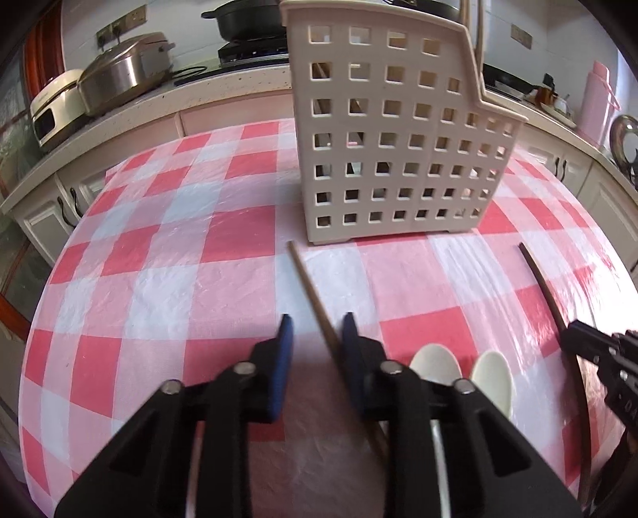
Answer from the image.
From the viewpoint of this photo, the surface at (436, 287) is 15 centimetres away.
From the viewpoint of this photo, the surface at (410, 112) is 10 centimetres away.
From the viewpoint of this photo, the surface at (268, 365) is 8 centimetres away.
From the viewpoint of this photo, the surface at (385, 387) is 7 centimetres away.
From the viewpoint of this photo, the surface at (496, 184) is 14 centimetres away.
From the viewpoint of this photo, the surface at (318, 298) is 14 centimetres away.
